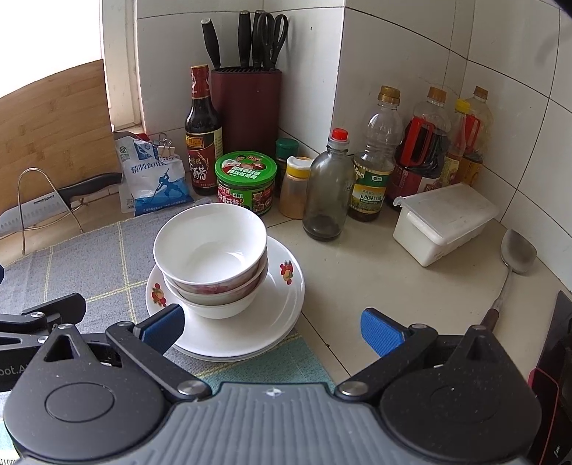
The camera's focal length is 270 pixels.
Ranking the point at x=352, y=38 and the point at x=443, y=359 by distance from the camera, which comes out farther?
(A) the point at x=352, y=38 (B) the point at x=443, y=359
A

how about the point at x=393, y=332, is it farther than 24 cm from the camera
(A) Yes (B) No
B

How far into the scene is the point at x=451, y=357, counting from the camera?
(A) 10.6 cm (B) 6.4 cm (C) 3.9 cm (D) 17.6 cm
B

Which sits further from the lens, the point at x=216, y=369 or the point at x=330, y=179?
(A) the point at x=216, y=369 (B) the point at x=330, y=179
B

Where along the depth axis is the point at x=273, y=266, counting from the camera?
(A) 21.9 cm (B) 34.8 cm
B

